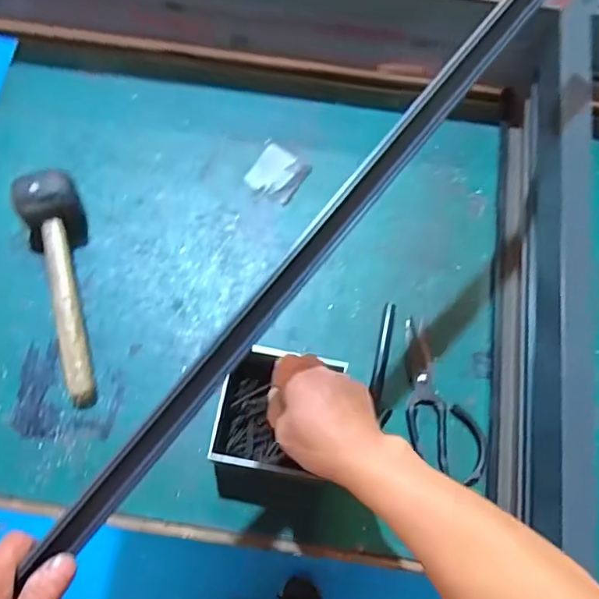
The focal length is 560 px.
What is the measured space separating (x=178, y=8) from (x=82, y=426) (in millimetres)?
540

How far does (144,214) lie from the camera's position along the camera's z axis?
2.320 feet

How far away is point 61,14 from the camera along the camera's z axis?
78.3 cm

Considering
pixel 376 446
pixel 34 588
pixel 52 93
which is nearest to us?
pixel 34 588

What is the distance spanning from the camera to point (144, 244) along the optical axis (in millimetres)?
686

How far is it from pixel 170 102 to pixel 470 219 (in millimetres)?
417

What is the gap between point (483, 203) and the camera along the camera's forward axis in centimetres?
73.4

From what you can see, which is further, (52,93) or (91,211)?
(52,93)

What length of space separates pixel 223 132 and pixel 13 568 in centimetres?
58.1

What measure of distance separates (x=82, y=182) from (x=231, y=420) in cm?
35.6

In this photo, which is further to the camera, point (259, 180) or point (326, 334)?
point (259, 180)

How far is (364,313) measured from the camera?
0.656m

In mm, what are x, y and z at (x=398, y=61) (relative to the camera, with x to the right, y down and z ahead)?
(120, -281, 754)

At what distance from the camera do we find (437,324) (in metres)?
0.653

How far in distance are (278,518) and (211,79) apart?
22.58 inches

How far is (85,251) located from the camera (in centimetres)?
68.3

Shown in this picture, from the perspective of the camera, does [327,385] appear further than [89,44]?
No

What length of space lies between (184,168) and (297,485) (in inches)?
16.58

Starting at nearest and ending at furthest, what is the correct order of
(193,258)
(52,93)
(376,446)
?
(376,446) → (193,258) → (52,93)

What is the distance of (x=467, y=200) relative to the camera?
74.1 centimetres

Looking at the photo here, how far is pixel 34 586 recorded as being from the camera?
339mm

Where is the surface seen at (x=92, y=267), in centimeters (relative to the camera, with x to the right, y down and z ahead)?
(-24.1, -3.2, 67.0)

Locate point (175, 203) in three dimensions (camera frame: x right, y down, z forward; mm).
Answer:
(-151, -110, 718)
